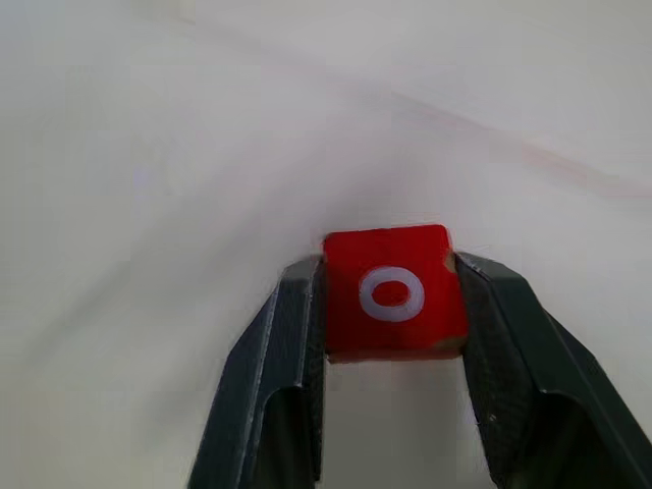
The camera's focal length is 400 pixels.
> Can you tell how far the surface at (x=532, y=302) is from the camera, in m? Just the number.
0.069
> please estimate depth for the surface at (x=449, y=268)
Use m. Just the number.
0.094
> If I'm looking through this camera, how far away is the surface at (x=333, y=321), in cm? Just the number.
9.5
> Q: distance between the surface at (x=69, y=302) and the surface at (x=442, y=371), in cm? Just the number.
10.4
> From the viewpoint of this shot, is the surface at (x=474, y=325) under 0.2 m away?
Yep
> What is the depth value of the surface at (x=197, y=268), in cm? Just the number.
11.7
